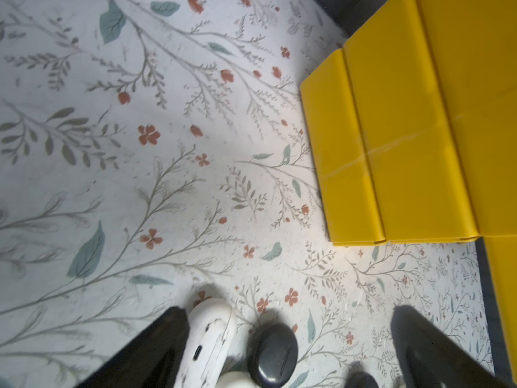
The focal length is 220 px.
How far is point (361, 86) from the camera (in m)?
0.22
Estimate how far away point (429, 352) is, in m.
0.07
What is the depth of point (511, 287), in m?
0.15
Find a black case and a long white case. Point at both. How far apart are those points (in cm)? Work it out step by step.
Black case: at (273, 352), depth ~ 18.8 cm
Long white case: at (209, 339), depth ~ 15.7 cm
Gap in the image plane ~ 5.4 cm
Depth gap = 18.8 - 15.7 = 3.1 cm
Distance = sqrt(gap in the image plane**2 + depth gap**2) = sqrt(5.4**2 + 3.1**2) = 6.2 cm
